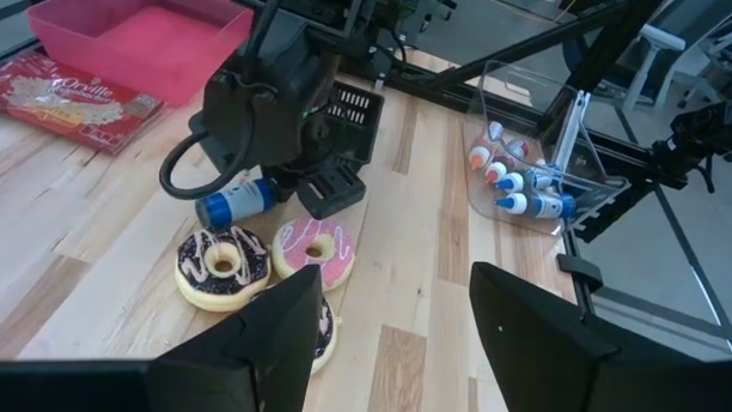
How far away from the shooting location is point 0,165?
380mm

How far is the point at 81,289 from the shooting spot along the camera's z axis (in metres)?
0.322

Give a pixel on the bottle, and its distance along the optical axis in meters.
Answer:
[239,198], 0.394 meters

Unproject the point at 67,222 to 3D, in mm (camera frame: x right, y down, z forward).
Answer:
(-280, 15, 359)

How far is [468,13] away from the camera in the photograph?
3558mm

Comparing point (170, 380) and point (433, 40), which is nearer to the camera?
point (170, 380)

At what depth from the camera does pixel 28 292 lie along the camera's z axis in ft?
1.016

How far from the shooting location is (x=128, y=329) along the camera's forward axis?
311 mm

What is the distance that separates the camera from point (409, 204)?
19.70 inches

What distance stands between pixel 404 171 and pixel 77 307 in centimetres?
39.2

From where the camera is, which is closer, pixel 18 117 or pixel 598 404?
pixel 598 404

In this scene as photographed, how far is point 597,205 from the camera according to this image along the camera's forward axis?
0.506 metres

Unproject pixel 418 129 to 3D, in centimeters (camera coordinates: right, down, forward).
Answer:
(8.3, -12.1, 62.1)

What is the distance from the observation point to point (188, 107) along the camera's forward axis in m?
0.512

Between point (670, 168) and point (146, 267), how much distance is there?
2.798 feet

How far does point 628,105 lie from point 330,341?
2.346 meters

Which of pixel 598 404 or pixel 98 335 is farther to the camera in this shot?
pixel 98 335

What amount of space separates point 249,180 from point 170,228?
0.341ft
